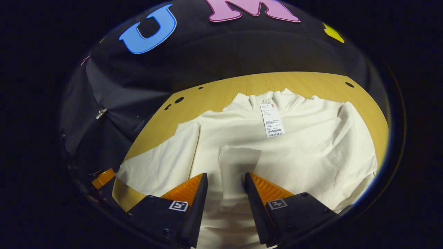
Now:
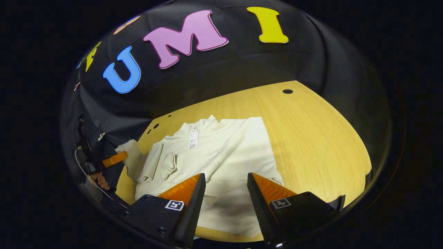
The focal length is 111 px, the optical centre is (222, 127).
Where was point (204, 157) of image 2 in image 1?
[314, 152]
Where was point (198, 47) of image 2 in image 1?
[268, 13]
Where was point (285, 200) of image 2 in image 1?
on the gripper
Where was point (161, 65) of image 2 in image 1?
[213, 17]
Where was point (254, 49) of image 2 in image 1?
[321, 36]
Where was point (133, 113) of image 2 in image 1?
[148, 83]
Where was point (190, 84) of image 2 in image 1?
[245, 48]
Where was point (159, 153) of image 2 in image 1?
[193, 141]
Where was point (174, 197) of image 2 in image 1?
on the gripper
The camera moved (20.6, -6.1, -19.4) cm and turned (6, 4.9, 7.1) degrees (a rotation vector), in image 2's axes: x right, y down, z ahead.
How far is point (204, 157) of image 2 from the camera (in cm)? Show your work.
In image 1: (314, 152)
Lens distortion: too large to triangulate
Depth by eye ≈ 33.6 cm
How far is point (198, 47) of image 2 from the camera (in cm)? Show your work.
In image 1: (268, 13)
Lens distortion: too large to triangulate
Depth by eye ≈ 37.9 cm
